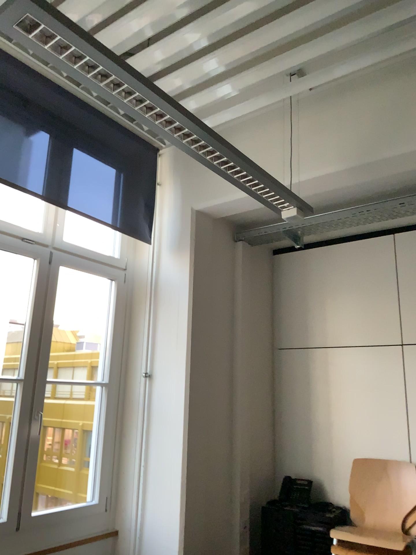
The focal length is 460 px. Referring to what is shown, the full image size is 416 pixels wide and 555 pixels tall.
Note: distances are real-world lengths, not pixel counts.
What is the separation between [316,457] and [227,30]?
113 inches

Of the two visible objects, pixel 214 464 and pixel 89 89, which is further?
pixel 214 464

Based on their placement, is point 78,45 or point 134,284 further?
point 134,284

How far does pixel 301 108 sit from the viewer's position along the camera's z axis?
2.82 meters

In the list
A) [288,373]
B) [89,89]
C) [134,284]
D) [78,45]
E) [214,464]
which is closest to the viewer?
[78,45]

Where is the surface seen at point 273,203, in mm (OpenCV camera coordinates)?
(313, -322, 2201)

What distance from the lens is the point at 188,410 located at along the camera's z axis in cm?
291

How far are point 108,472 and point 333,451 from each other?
5.22 ft

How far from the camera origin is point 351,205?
3.00 m

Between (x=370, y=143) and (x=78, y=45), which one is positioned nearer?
(x=78, y=45)

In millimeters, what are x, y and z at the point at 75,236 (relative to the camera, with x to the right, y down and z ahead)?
(-888, -238, 3127)

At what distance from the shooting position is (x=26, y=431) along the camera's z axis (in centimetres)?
251

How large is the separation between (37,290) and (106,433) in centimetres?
108

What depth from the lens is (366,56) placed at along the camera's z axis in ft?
7.40

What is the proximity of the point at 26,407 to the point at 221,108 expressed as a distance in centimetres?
205

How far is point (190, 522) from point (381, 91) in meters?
2.75

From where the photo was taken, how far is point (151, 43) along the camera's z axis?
2197 millimetres

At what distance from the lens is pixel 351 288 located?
3.53m

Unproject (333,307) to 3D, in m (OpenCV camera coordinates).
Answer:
(0.98, 0.28, 3.59)

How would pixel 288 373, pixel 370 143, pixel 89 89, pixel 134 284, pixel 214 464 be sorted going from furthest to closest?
pixel 288 373, pixel 134 284, pixel 214 464, pixel 370 143, pixel 89 89

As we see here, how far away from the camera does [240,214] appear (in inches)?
132

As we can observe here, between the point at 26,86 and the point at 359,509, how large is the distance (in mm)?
3402

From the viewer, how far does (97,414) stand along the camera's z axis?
3.17 m
